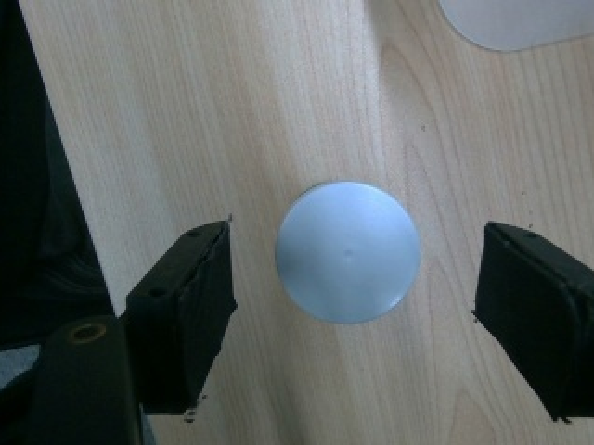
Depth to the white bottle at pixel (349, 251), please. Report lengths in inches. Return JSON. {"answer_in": 4.3}
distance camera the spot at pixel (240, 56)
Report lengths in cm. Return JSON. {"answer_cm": 15.7}
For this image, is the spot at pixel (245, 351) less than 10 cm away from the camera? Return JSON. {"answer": false}
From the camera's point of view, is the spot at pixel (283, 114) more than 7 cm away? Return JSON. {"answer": true}
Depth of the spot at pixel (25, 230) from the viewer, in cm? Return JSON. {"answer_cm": 25.2}
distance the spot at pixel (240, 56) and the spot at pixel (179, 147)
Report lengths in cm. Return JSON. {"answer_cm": 4.3}
